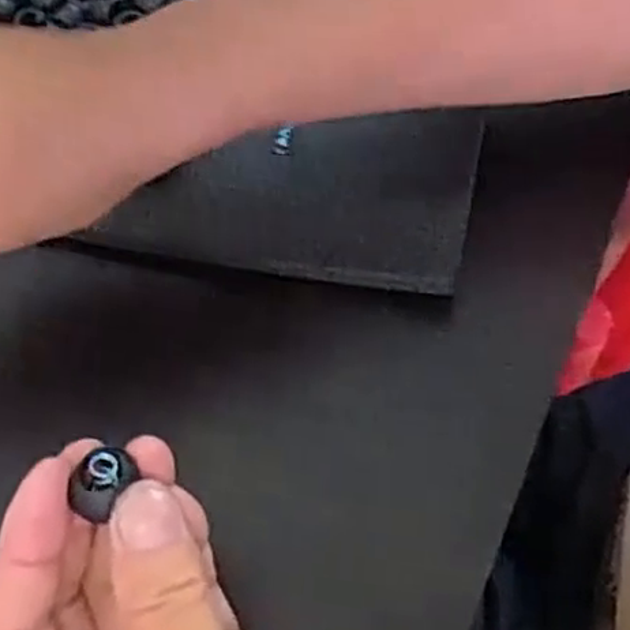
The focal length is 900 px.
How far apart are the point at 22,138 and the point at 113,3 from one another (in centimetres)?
16.1

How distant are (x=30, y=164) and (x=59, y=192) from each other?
1.2 centimetres

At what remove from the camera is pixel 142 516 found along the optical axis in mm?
218

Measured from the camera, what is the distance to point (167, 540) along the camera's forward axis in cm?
21.7

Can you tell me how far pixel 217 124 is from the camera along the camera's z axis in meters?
0.261

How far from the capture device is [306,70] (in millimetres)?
268

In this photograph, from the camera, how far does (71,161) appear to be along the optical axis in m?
0.254

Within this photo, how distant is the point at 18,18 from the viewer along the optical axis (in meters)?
0.383

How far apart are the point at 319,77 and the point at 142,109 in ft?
0.187

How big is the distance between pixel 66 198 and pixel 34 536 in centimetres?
9.8

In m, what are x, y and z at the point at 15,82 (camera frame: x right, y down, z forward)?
(-0.085, -0.066, 0.245)

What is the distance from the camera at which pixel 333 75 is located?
27.5cm

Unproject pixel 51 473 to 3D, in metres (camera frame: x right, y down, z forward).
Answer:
(-0.064, 0.038, 0.217)

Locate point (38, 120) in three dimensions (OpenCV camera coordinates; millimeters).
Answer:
(-78, -55, 247)

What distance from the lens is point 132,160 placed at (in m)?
0.258

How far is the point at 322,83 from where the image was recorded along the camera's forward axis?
0.275m
